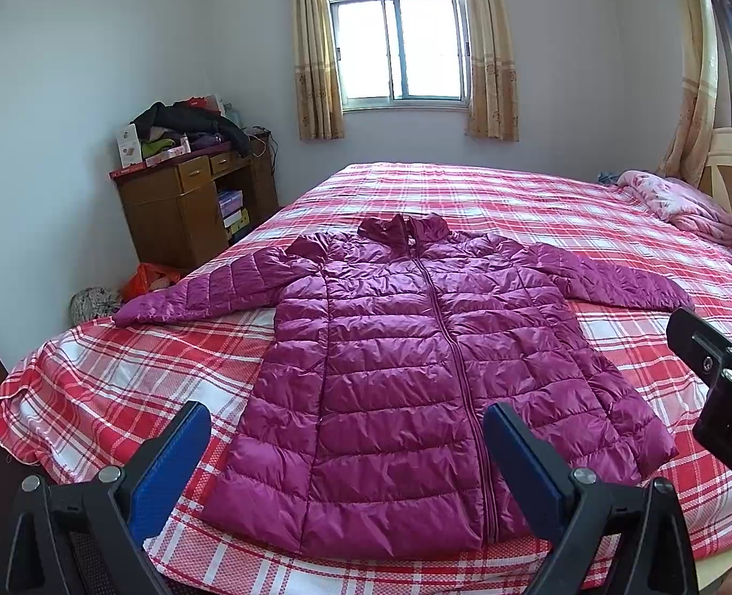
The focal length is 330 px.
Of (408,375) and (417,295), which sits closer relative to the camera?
(408,375)

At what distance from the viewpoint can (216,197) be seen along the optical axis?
1.842 metres

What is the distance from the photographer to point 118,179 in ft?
5.090

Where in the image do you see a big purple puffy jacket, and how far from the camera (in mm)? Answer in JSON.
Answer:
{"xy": [412, 380], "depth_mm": 335}

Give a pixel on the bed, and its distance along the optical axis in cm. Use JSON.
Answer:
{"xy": [582, 220], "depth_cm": 82.2}

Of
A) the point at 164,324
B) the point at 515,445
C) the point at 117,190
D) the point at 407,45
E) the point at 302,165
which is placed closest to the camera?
the point at 515,445

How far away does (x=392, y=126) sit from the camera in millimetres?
2224

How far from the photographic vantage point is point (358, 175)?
1321mm

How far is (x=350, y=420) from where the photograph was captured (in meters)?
0.308

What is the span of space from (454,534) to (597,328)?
365 mm

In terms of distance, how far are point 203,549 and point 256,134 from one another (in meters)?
2.607

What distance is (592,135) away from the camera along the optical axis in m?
1.801

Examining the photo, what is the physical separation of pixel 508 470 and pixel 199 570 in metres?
0.270

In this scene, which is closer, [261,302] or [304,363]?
[304,363]

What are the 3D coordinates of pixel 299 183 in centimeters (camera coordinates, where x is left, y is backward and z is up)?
(54.6, -258.9, 95.1)

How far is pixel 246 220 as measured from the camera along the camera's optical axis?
92.56 inches

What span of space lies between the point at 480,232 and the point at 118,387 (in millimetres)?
714

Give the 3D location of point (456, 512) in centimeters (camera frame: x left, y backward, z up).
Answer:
(-7.9, -22.6, -17.8)

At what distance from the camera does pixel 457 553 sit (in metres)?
0.215
